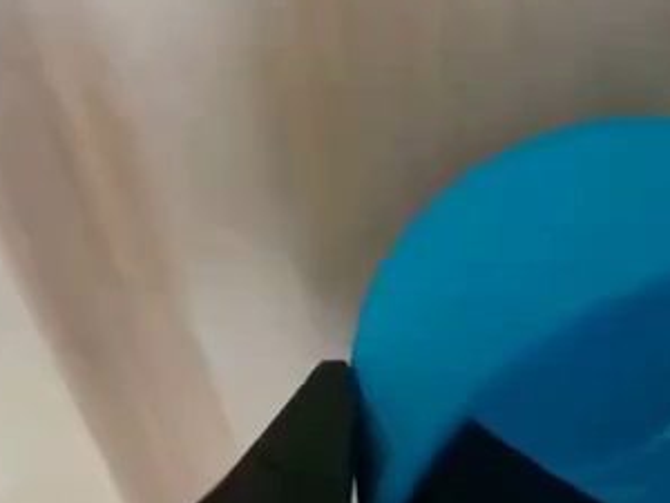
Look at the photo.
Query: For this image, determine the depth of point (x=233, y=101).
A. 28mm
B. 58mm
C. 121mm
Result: C. 121mm
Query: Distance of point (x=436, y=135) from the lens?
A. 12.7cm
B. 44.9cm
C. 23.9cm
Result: A. 12.7cm
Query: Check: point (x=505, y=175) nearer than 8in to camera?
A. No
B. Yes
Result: B. Yes
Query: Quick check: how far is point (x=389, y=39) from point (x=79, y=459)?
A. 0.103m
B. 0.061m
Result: A. 0.103m
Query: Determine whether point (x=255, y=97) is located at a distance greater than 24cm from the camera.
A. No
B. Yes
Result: A. No
